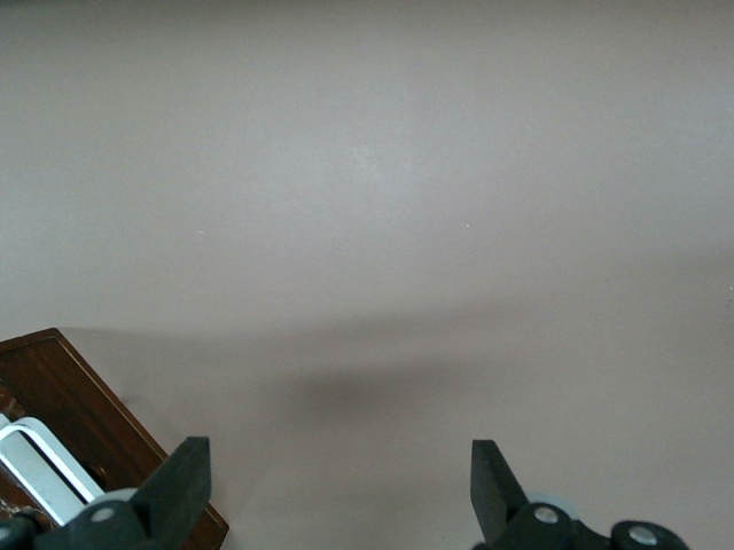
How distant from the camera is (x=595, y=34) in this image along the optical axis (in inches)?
20.37

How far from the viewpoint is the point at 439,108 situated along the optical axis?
53.2cm

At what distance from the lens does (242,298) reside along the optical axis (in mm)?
568

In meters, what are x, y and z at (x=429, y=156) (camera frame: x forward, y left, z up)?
(0.541, -0.072, 0.152)

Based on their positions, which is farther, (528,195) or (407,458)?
(407,458)

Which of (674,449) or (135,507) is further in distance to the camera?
(674,449)

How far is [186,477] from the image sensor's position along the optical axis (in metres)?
0.13

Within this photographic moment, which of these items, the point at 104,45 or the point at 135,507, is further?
the point at 104,45

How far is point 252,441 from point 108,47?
523 mm

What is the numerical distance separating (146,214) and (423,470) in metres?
0.49

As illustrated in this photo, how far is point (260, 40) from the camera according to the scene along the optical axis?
0.52 meters

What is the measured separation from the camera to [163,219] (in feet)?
1.81

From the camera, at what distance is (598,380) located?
1.921 ft

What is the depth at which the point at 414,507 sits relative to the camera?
0.61m

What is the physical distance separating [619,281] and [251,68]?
526 millimetres

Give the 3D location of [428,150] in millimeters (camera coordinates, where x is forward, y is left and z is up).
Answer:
(540, -71, 159)

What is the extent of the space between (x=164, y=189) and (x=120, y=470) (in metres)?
0.34
